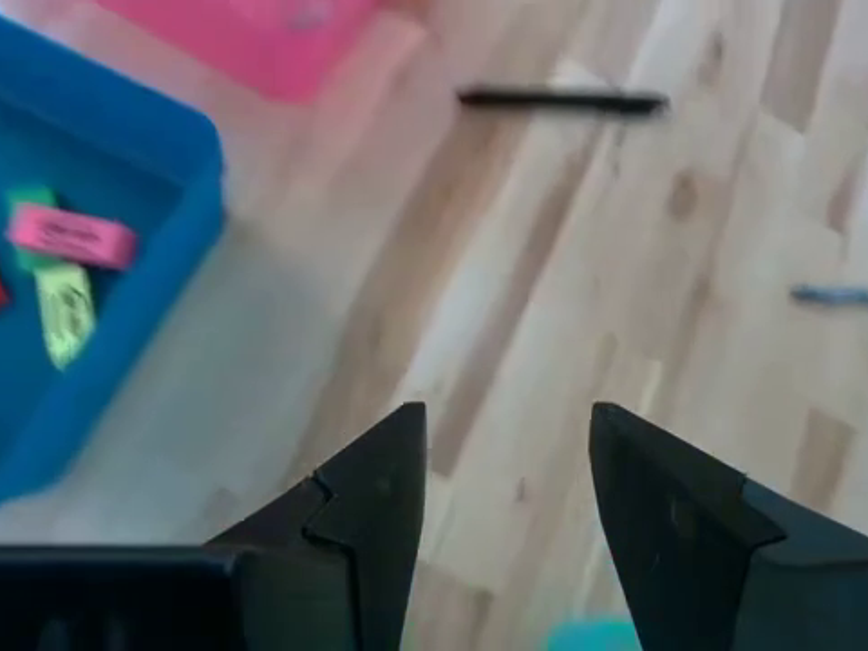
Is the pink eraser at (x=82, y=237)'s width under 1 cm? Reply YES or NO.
NO
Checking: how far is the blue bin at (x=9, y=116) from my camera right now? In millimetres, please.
about 303 mm
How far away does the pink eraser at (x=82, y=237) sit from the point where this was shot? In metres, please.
about 0.281 m
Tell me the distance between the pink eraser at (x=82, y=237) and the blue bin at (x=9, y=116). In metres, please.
about 0.088 m
